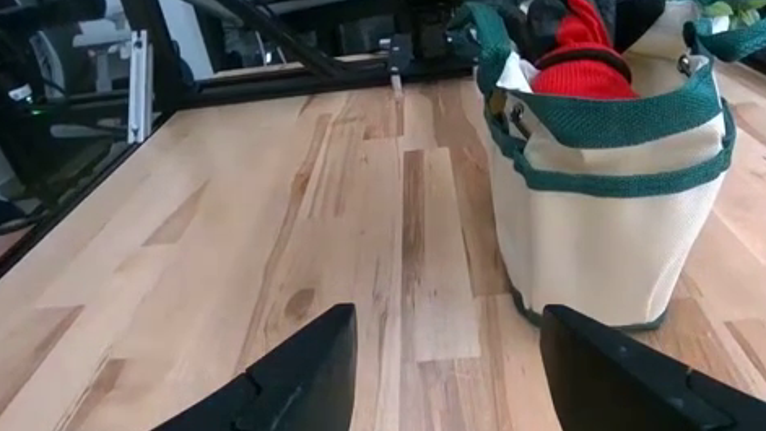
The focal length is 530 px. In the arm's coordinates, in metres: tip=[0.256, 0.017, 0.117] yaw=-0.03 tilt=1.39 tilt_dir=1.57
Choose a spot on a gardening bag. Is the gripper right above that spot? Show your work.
Gardening bag: pixel (612, 218)
Where the gripper would land: below the image
Gap right in the image ≈ 0.073 m
Gap up in the image ≈ 0.121 m
Image right, in the arm's axes = (cos(yaw), sin(yaw)) = (cos(-0.03), sin(-0.03)) = (1.000, -0.030)
Image up, in the arm's axes = (-sin(yaw), cos(yaw)) = (0.030, 1.000)
Move = gap right · image right + gap up · image up = 0.073 · (1.000, -0.030) + 0.121 · (0.030, 1.000) = (0.077, 0.119) m
Goal = tip + move = (0.256, 0.017) + (0.077, 0.119) = (0.333, 0.136) m
Distance to move = √(0.077² + 0.119²) = 0.142 m
Lined up (within 0.02 m)? 0.142 ≥ 0.02, so no
